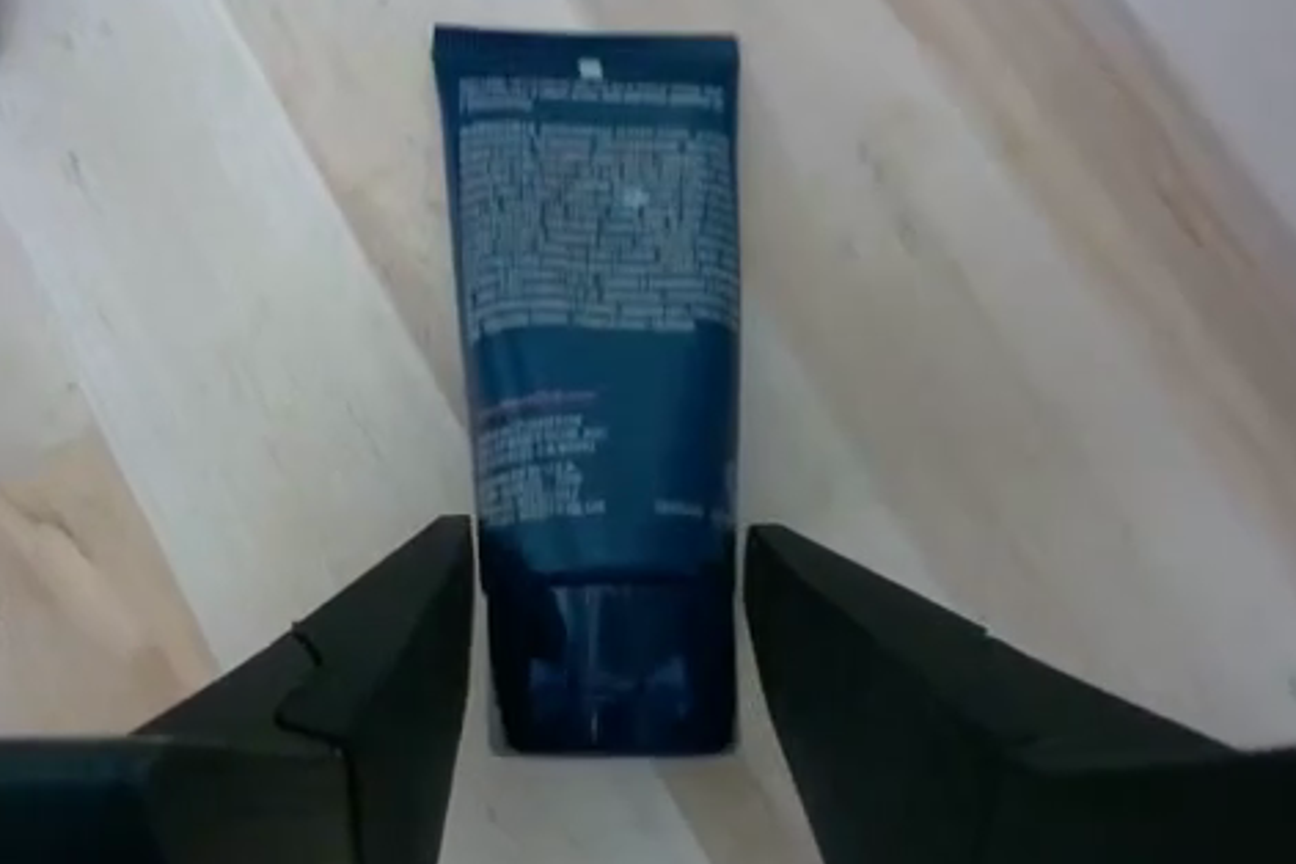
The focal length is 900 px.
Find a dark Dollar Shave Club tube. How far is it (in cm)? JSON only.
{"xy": [587, 116], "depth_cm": 11.8}
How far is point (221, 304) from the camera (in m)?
0.127
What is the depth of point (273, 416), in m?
0.125
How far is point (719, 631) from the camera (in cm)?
10.3
